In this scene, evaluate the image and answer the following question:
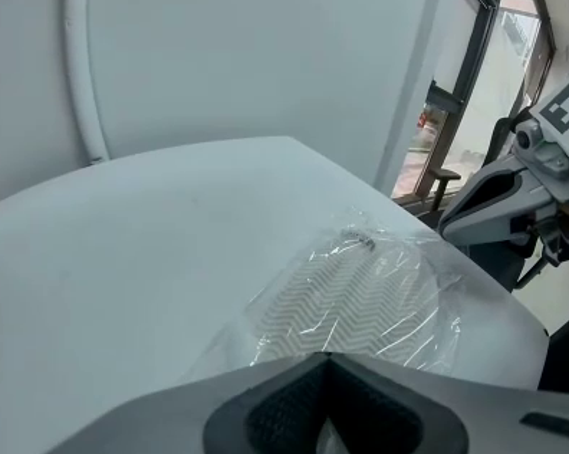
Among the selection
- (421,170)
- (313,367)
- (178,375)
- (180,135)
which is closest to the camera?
(313,367)

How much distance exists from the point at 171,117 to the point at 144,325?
1.539 feet

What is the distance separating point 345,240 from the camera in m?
0.209

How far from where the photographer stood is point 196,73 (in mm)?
422

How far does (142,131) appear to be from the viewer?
43.8 centimetres

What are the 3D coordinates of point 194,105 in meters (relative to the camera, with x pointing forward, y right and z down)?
(0.459, -0.206, -0.271)

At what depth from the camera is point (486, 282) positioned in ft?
0.547

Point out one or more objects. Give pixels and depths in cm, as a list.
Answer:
- bag (438,305): 14.2 cm

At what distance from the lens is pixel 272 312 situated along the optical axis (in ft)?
0.467

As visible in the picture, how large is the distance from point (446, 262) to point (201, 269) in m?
0.238

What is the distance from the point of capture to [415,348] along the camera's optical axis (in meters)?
0.119

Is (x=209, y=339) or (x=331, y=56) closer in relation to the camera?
(x=209, y=339)

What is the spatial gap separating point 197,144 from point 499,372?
56.2 centimetres

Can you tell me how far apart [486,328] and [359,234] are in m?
0.153

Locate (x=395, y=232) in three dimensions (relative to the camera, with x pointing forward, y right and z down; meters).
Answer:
(0.226, 0.126, 0.004)

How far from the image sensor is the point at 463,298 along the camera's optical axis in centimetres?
15.1

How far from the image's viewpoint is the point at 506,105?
60.96 inches

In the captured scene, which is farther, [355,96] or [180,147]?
[355,96]
